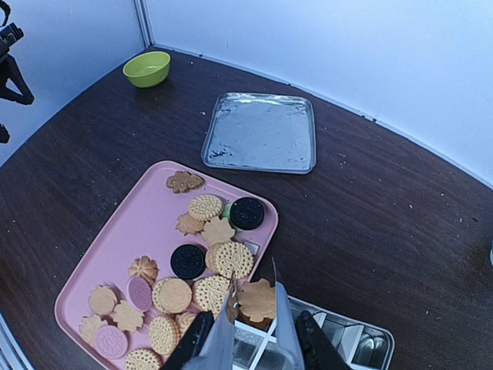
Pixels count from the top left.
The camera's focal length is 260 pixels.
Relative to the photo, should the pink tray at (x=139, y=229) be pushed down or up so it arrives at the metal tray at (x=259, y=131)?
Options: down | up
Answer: up
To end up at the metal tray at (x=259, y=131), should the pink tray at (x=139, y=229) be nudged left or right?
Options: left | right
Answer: right
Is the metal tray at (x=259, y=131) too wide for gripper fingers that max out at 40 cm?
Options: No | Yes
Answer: No
